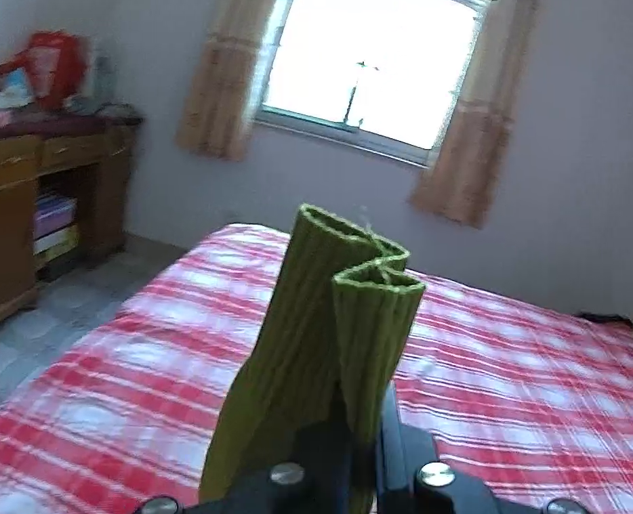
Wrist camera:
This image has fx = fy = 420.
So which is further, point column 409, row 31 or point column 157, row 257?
Point column 157, row 257.

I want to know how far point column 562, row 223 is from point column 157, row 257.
2.17 meters.

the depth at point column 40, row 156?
1.30 meters.

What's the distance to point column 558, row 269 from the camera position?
1.97 meters.

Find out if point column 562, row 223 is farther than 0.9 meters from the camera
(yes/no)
Yes.

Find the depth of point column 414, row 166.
1.95 meters.

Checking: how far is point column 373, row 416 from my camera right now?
0.09 meters.

